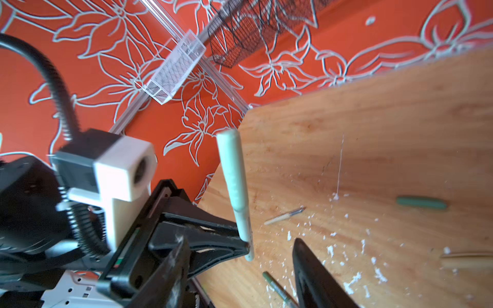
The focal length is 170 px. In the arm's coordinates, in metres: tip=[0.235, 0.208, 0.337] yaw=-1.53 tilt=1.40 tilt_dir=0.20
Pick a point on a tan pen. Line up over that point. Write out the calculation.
Tan pen: pixel (282, 216)
Where the gripper would land: below the image
Error right in the image ≈ -0.126 m
Error up in the image ≈ 0.200 m
Image right, in the arm's axes = (cos(yaw), sin(yaw)) = (cos(-1.53), sin(-1.53)) = (0.041, -0.999)
Image up, in the arm's axes = (-sin(yaw), cos(yaw)) = (0.999, 0.041)
Move = error right × image right + error up × image up = -0.126 × (0.041, -0.999) + 0.200 × (0.999, 0.041) = (0.195, 0.134) m
New position = tip + move = (0.235, 0.208) + (0.195, 0.134) = (0.430, 0.342) m
Distance to move = √(0.195² + 0.134²) = 0.237 m
Already lined up (within 0.02 m)? 0.237 ≥ 0.02, so no
